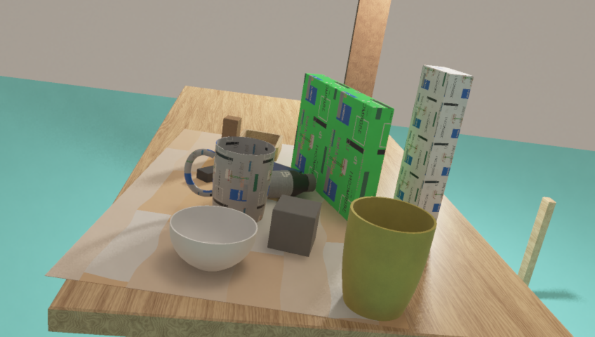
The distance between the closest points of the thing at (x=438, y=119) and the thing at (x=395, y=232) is 13 cm.
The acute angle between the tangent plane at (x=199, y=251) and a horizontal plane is 82°.
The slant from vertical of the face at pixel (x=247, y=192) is 3°.
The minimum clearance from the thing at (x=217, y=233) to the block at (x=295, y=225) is 3 cm.
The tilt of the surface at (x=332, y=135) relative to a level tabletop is 90°.
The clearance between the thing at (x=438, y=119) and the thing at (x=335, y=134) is 3 cm.
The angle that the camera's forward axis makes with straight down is 71°.
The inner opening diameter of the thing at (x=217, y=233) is 10 cm.
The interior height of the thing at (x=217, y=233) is 4 cm.
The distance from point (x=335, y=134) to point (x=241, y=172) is 20 cm.
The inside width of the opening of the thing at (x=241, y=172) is 8 cm.
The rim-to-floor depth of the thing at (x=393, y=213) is 11 cm.
